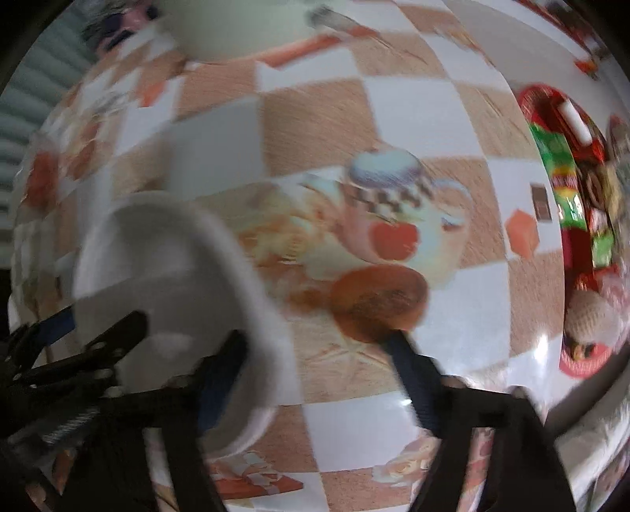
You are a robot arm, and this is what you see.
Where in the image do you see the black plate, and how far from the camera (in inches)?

Not in the image

Point to the white bowl, then give the depth in inches.

177,283, 5in

What's the 3D distance the surface at 450,126 to the surface at 374,225? Round it.

Approximately 3in

